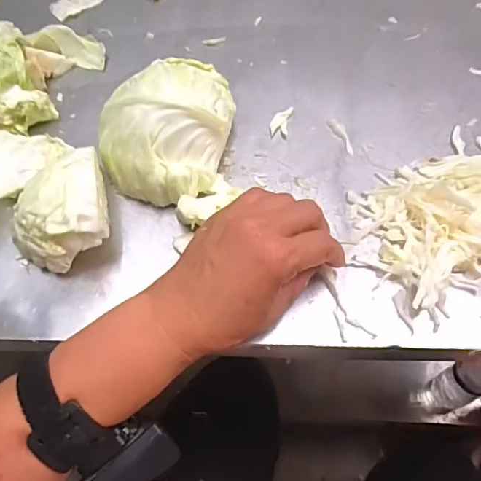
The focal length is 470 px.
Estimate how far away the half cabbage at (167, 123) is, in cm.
38.8
